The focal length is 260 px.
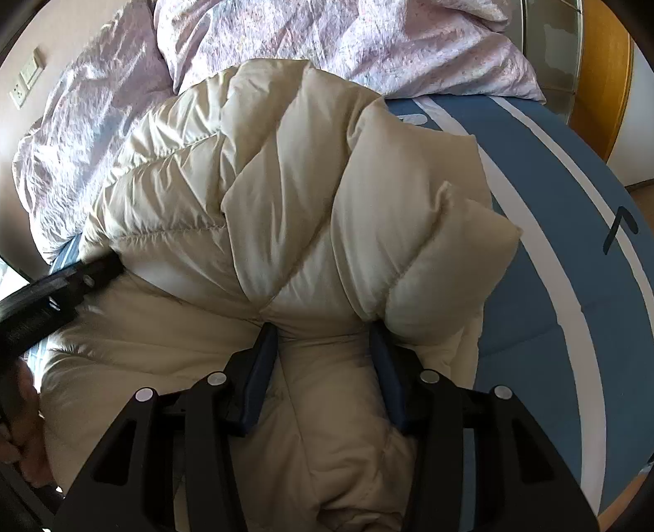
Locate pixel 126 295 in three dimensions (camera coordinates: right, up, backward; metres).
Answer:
(-0.113, -0.017, -0.112)

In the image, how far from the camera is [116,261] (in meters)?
0.118

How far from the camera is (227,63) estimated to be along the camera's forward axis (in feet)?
0.777

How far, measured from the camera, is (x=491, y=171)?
0.616 feet

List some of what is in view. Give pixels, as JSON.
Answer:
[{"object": "wooden-framed cabinet", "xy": [595, 58]}]

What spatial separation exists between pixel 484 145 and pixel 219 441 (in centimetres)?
29.9

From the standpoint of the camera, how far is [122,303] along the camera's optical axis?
0.108 meters

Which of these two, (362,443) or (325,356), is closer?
(362,443)

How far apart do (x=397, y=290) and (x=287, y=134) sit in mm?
67

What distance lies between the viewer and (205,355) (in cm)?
10.3

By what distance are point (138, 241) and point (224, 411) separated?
10.0 centimetres

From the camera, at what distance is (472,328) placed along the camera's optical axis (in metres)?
0.099

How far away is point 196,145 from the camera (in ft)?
0.306

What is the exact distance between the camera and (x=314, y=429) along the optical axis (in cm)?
8.2

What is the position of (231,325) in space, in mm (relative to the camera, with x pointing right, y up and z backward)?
(-44, -28, -111)

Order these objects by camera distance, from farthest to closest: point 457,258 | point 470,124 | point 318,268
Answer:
point 470,124
point 318,268
point 457,258

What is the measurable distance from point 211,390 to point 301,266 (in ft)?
0.178
